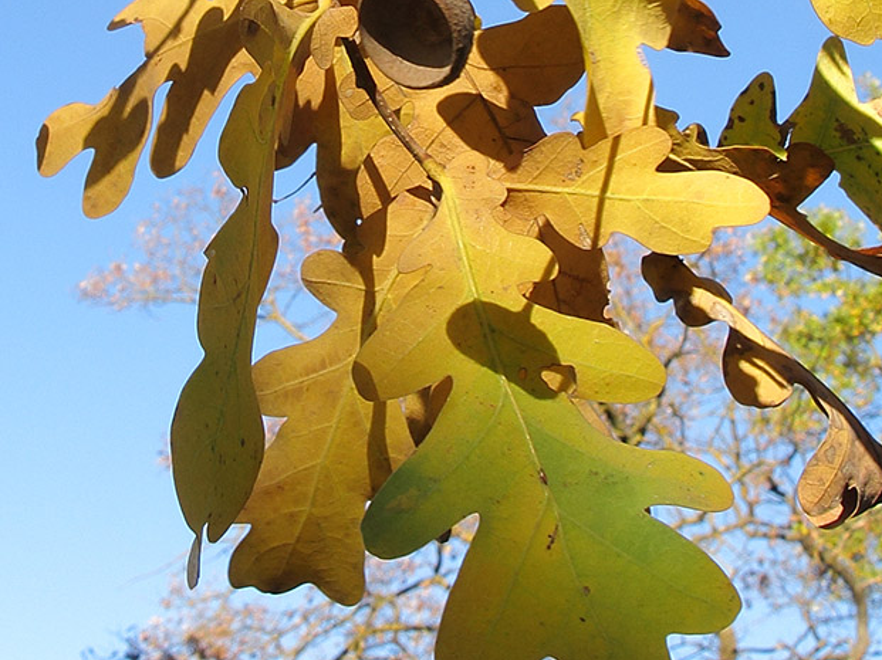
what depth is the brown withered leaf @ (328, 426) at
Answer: 11.3 in.
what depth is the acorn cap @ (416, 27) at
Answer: 9.8 in.
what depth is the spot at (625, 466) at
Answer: 10.6 in.
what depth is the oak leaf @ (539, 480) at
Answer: 10.5 in.
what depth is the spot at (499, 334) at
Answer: 10.8 in.
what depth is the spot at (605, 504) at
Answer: 10.5 in.
